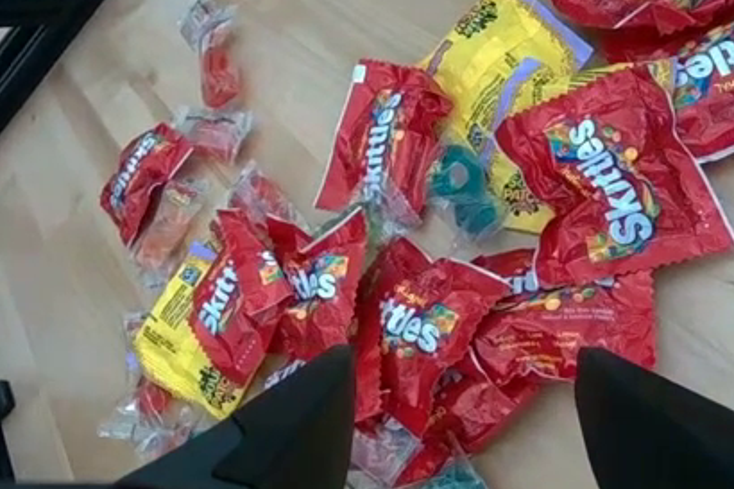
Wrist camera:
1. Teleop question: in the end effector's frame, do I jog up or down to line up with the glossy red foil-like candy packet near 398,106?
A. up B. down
A
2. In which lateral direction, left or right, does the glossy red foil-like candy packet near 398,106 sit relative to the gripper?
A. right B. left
B
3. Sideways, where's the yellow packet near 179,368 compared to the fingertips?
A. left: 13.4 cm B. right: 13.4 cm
A
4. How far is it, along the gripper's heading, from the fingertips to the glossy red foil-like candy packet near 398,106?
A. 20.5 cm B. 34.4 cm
A
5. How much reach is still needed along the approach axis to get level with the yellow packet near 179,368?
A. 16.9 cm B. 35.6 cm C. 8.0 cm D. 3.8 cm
A
